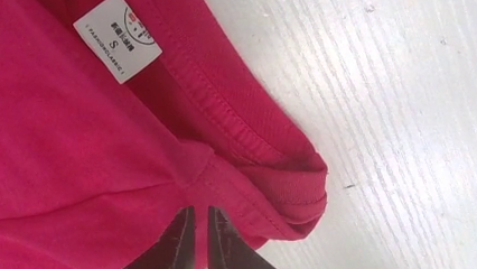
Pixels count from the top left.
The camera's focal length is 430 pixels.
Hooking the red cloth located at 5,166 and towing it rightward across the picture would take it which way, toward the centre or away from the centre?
toward the centre

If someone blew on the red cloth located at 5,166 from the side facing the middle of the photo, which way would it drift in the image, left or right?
left

